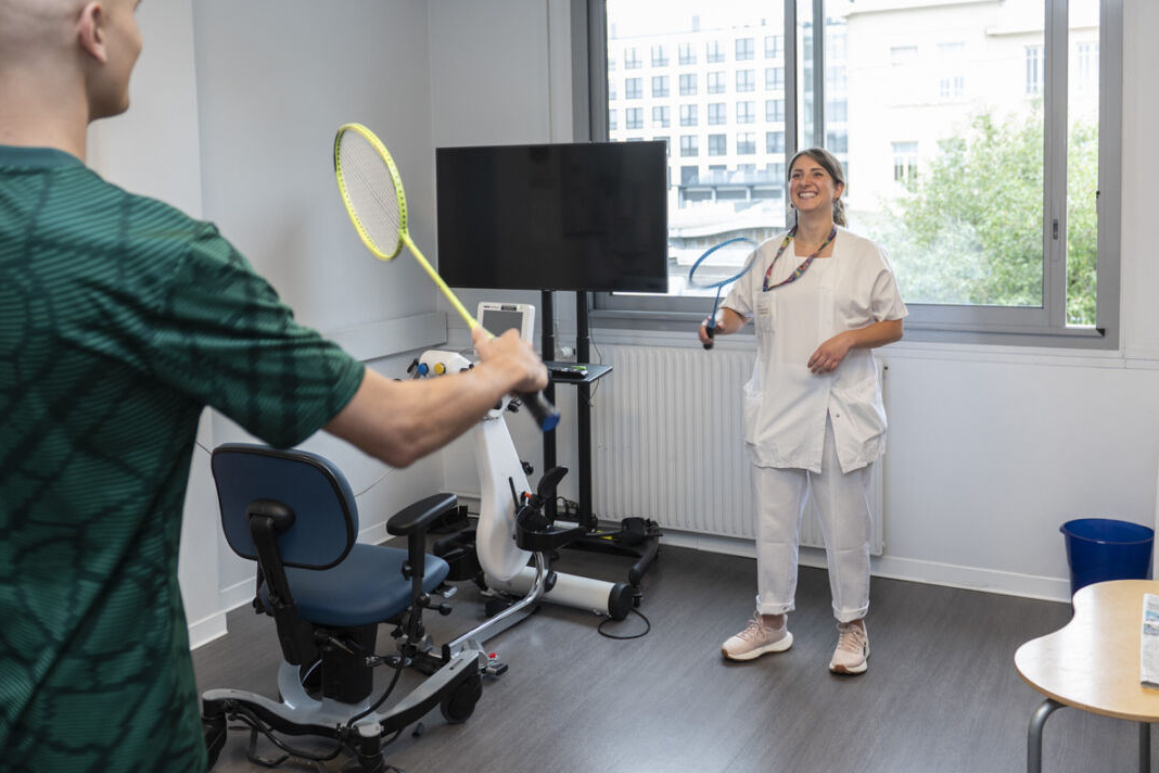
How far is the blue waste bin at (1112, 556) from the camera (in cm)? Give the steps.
Opposite edges: (1061, 533), (1154, 533)
True size ~ 29.9 cm
Apparent size = 1154 - 1061 = 93 px
Focal length ~ 1150 px
Depth = focal length * true size / apparent size = 1150 * 29.9 / 93 = 369.7 cm
